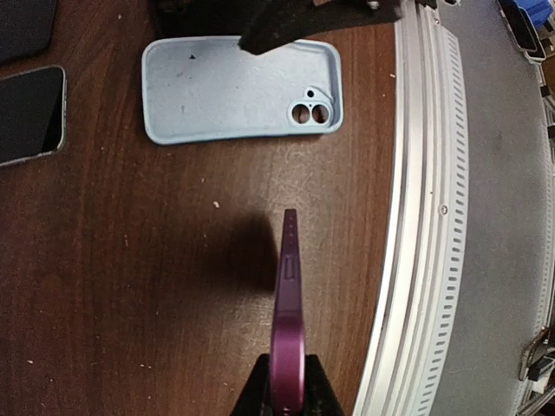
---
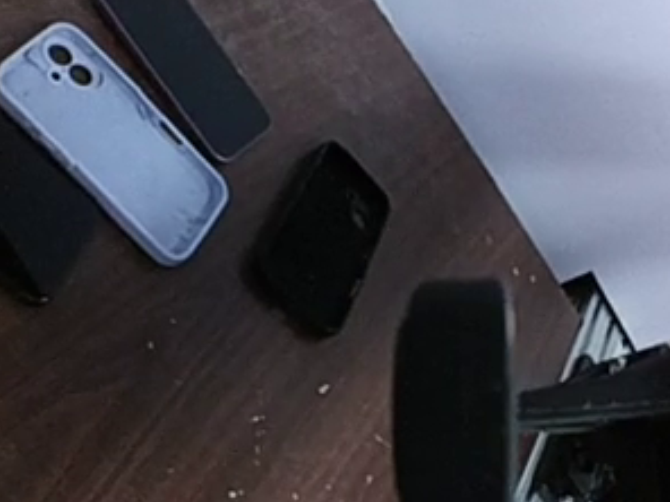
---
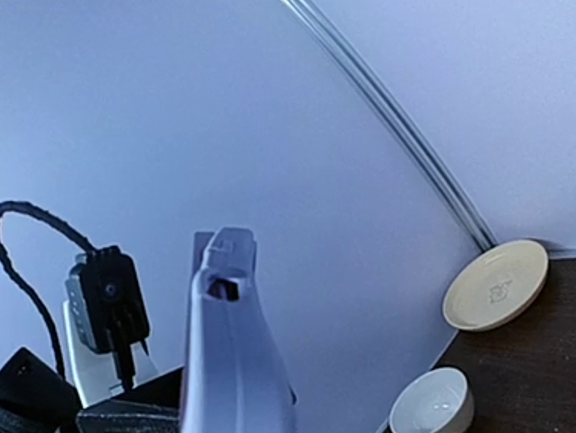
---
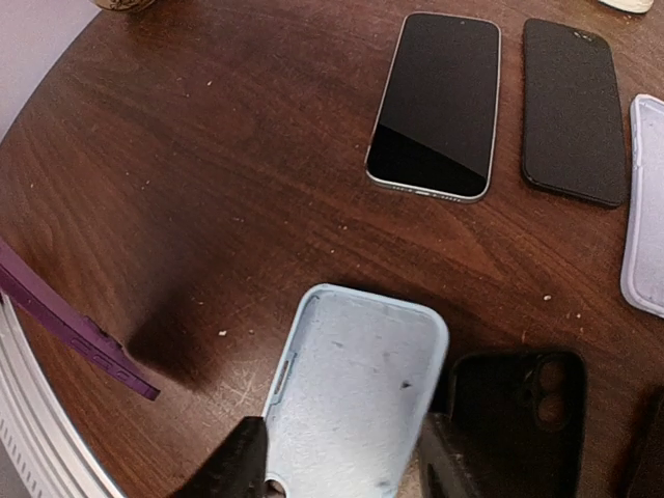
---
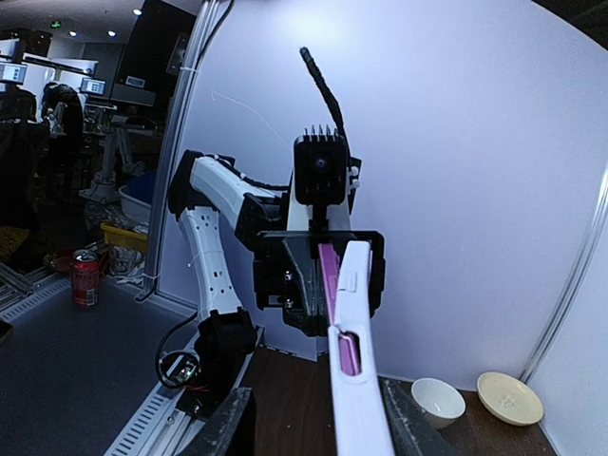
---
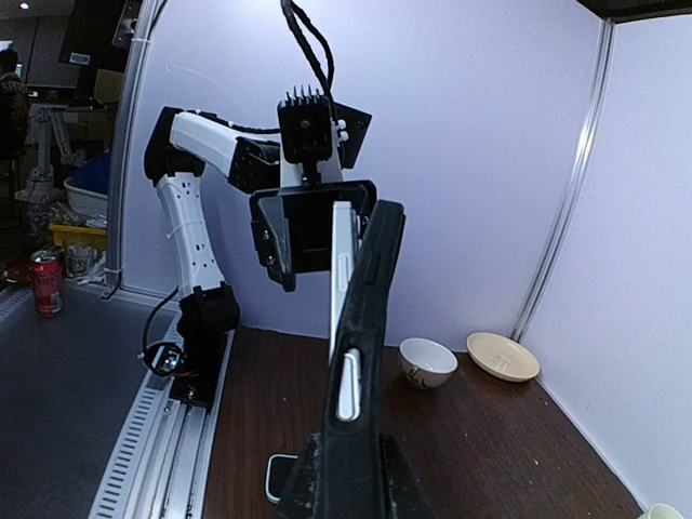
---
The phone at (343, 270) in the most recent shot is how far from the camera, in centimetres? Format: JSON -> {"estimate_cm": 11.4}
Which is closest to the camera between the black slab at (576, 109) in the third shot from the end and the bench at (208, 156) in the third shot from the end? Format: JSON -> {"estimate": "black slab"}
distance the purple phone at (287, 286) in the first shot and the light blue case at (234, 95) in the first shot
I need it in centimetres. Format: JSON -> {"estimate_cm": 17.0}
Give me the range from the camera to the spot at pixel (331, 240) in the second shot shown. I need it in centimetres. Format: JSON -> {"estimate_cm": 52.7}
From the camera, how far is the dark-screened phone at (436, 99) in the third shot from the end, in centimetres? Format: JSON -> {"estimate_cm": 19.8}
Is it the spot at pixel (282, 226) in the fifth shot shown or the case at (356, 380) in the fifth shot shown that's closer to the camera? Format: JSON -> {"estimate": "case at (356, 380) in the fifth shot shown"}
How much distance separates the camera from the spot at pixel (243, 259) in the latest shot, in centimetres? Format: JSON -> {"estimate_cm": 73.5}
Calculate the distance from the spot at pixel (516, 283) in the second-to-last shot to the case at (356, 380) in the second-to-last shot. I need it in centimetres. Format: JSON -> {"estimate_cm": 75.7}
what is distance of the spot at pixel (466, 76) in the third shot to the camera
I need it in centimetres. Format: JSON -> {"estimate_cm": 71.6}
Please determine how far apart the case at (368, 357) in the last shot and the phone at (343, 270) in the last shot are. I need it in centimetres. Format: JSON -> {"estimate_cm": 3.7}
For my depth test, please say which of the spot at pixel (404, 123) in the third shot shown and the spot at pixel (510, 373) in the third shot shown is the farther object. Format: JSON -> {"estimate": "spot at pixel (404, 123) in the third shot shown"}
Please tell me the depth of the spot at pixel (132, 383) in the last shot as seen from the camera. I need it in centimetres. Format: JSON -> {"estimate_cm": 47.5}
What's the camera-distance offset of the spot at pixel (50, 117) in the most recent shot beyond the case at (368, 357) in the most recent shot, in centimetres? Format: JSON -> {"estimate_cm": 79.2}
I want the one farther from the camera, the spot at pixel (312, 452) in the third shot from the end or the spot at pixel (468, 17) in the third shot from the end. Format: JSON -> {"estimate": "spot at pixel (468, 17) in the third shot from the end"}
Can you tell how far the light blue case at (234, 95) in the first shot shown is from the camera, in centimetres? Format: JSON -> {"estimate_cm": 20.5}
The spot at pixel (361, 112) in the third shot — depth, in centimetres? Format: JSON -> {"estimate_cm": 85.8}
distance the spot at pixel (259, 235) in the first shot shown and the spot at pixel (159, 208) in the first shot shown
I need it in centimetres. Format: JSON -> {"estimate_cm": 7.5}
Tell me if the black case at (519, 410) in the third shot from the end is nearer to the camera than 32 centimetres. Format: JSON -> {"estimate": true}
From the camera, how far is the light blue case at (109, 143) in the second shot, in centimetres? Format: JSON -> {"estimate_cm": 42.3}
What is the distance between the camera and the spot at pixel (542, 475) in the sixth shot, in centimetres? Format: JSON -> {"estimate_cm": 48.3}
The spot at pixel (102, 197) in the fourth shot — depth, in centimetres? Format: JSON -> {"estimate_cm": 24.6}
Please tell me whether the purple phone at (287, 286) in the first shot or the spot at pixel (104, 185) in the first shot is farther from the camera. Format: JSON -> {"estimate": "spot at pixel (104, 185) in the first shot"}
